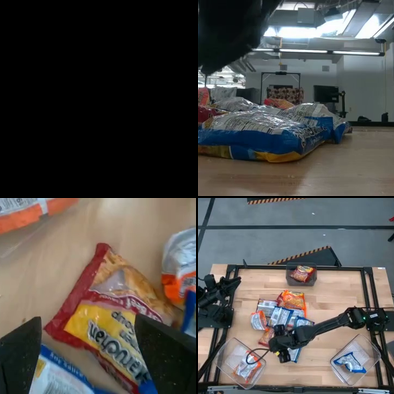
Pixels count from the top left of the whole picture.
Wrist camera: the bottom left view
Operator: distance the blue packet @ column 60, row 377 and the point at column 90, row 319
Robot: 5.6 centimeters
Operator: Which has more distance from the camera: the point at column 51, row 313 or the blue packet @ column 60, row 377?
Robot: the point at column 51, row 313
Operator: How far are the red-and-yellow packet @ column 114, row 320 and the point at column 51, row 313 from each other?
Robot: 7.0 centimeters
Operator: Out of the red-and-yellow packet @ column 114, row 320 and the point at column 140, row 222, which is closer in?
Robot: the red-and-yellow packet @ column 114, row 320
